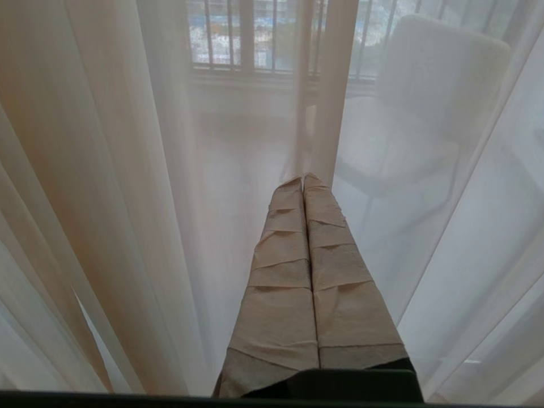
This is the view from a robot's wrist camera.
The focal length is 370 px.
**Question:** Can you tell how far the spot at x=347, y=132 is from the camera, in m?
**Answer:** Roughly 0.379 meters from the viewpoint.

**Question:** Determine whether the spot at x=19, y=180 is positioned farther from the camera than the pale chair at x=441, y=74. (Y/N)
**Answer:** Y

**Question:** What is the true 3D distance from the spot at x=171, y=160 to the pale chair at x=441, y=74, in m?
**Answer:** Looks like 0.278 meters.

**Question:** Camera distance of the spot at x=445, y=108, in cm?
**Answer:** 35.3 centimeters from the camera.

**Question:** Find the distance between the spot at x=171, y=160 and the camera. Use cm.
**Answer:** The depth is 39.5 centimeters.

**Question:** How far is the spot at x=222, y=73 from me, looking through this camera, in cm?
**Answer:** The depth is 33.3 centimeters.

